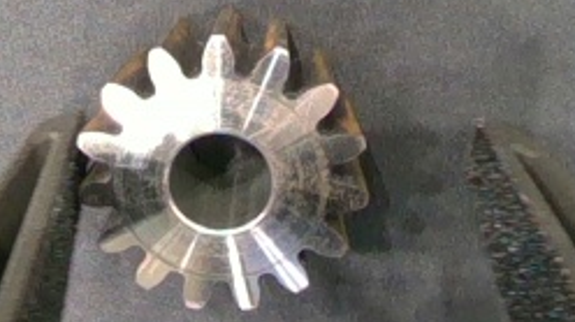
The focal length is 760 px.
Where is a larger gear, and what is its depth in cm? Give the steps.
Location: (223, 172)
Endpoints: (131, 64), (307, 252)
Size in the image = sqrt((307 - 131)**2 + (252 - 64)**2) = 258 px
Real size ~ 3.9 cm
Depth = focal length * real size / size in the image = 760 * 3.9 / 258 = 11.5 cm
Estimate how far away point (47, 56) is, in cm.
12.8
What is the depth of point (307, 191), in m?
0.11
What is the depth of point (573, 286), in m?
0.09
